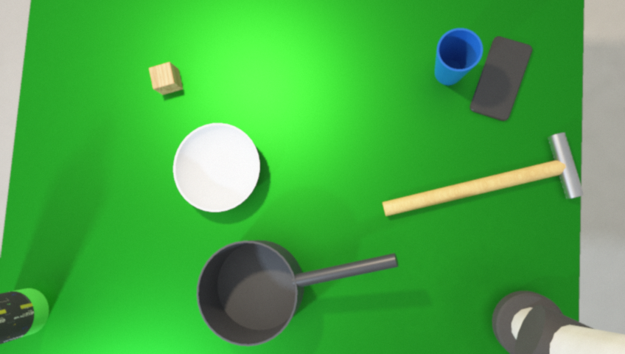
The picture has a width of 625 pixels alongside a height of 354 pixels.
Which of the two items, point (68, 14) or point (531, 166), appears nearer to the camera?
point (531, 166)

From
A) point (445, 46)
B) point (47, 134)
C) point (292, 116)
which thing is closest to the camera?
point (445, 46)

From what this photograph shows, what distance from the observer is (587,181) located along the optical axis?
166.3 cm

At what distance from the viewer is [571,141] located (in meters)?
0.83

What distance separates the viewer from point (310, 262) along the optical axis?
868 mm

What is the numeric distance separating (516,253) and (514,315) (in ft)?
0.35

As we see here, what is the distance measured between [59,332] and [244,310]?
36.9 cm

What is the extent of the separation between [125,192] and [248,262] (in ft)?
0.92

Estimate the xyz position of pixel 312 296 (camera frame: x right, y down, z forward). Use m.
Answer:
(-0.001, 0.217, 0.862)

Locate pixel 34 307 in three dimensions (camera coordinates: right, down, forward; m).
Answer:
(-0.519, 0.243, 0.888)

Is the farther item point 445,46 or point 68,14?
point 68,14

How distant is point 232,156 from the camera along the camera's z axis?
2.957 ft

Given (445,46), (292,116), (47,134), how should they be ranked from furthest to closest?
(47,134), (292,116), (445,46)

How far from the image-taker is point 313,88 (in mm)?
898

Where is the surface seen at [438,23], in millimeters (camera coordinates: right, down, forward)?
(233, -284, 879)

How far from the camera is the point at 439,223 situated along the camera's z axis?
846 millimetres

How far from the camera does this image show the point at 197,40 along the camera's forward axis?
93.7 cm

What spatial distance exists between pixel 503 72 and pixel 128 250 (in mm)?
770

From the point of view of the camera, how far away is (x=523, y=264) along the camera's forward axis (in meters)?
0.82

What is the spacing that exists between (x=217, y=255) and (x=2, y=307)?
0.38 meters

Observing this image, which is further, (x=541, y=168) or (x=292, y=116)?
(x=292, y=116)

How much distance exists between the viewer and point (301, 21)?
913 mm

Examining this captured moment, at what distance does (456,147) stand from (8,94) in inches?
75.44
